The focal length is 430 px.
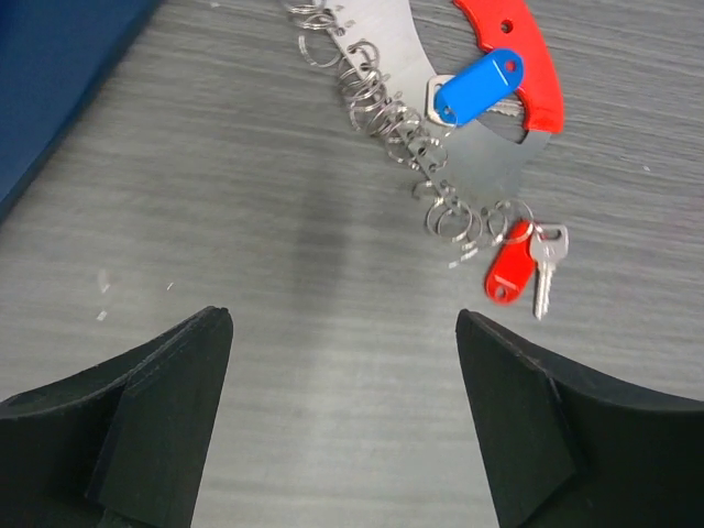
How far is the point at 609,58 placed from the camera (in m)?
0.225

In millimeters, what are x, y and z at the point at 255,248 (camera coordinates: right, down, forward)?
(-49, -9, 219)

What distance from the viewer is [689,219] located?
242mm

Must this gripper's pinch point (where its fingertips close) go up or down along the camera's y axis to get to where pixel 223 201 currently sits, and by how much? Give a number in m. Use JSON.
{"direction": "up", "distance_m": 0.050}

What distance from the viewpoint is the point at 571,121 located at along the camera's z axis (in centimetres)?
22.7

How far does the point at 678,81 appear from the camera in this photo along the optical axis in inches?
9.07

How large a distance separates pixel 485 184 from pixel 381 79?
0.076m

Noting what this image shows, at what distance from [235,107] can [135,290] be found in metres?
0.104

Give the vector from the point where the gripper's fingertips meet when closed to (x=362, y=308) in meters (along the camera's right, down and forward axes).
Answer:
(0.008, 0.004, 0.080)

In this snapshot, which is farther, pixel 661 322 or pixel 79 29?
pixel 661 322

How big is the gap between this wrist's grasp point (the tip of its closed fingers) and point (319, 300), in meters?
0.078

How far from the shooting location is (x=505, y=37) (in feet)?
0.704

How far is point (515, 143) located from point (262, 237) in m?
0.140

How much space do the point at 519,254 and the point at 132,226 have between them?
200 mm

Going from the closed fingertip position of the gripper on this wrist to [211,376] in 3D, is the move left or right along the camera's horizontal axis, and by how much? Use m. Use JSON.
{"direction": "left", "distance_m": 0.039}

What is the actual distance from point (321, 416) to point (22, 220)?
7.03 inches

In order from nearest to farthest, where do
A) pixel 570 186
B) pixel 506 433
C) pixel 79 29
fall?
1. pixel 506 433
2. pixel 79 29
3. pixel 570 186

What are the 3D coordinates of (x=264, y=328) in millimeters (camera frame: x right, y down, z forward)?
(-46, 32, 225)

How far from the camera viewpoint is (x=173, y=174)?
21.0 cm

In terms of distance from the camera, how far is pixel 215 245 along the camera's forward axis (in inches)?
8.54

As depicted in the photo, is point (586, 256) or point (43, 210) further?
point (586, 256)

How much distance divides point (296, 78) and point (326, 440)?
19.0cm

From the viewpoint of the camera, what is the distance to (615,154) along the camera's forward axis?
233mm

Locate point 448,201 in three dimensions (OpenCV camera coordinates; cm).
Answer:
(5.0, -3.4, 22.6)

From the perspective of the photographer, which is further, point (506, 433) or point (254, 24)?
point (254, 24)

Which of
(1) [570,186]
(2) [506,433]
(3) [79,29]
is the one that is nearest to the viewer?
(2) [506,433]

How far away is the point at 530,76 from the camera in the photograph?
21.9 centimetres
